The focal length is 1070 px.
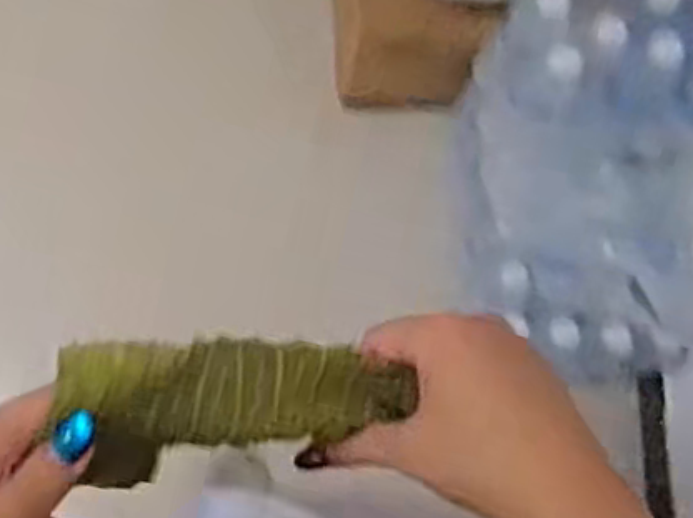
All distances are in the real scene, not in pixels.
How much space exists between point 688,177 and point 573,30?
0.194m

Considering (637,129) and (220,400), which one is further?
(637,129)

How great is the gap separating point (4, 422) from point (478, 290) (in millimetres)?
1037

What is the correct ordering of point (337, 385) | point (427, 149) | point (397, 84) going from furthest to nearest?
point (427, 149), point (397, 84), point (337, 385)

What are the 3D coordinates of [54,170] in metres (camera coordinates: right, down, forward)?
(-0.485, -0.146, 1.733)

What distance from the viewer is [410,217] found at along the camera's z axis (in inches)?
59.02

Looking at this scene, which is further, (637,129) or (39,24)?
(39,24)

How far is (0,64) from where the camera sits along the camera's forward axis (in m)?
1.696

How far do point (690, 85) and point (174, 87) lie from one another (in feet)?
2.750

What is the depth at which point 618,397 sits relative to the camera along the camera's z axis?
143.0 centimetres

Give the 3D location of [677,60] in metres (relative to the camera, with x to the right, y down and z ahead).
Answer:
(0.332, -0.201, 1.102)

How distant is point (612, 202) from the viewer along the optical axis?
1.142 m

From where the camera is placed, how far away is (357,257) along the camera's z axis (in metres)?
1.541

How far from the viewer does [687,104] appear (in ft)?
3.690

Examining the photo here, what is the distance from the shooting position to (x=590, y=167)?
1138 mm

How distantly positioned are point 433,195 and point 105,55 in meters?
0.597

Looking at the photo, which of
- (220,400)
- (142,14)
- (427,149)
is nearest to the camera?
(220,400)

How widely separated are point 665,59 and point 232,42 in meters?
0.745

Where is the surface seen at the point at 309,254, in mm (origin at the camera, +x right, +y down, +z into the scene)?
(-57, -8, 1589)

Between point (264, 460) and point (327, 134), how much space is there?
0.482 meters

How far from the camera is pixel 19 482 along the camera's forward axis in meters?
0.330

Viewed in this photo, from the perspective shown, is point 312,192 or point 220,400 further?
point 312,192

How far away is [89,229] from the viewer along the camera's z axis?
172.8cm
